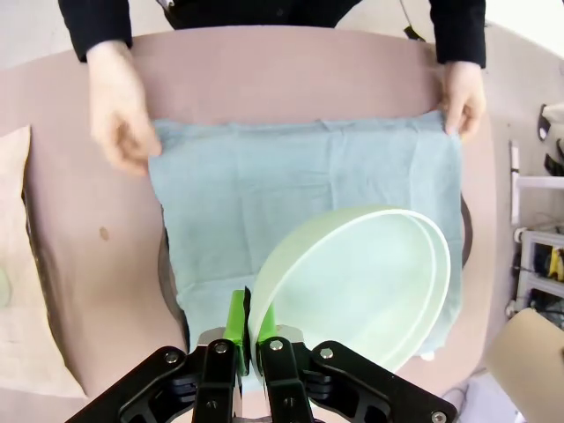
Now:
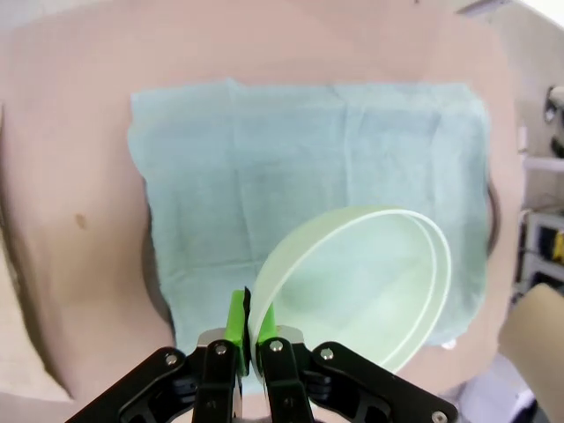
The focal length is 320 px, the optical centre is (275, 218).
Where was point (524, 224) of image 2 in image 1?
[519, 242]
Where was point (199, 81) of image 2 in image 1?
[208, 119]
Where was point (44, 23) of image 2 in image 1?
[71, 60]
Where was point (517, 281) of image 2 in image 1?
[513, 299]
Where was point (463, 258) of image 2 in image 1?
hidden
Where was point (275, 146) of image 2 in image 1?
[271, 175]
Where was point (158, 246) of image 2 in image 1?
[172, 257]
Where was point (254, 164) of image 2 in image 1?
[254, 190]
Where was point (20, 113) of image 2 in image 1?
[51, 139]
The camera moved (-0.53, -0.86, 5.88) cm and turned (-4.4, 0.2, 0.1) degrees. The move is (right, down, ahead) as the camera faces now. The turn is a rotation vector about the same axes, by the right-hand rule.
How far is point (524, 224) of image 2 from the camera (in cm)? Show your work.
Match in image 1: (519, 242)
Lens distortion: too large to triangulate
Estimated depth ≈ 151.6 cm
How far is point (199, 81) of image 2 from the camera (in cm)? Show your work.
Match in image 1: (208, 119)
Lens distortion: too large to triangulate
Estimated depth ≈ 29.1 cm
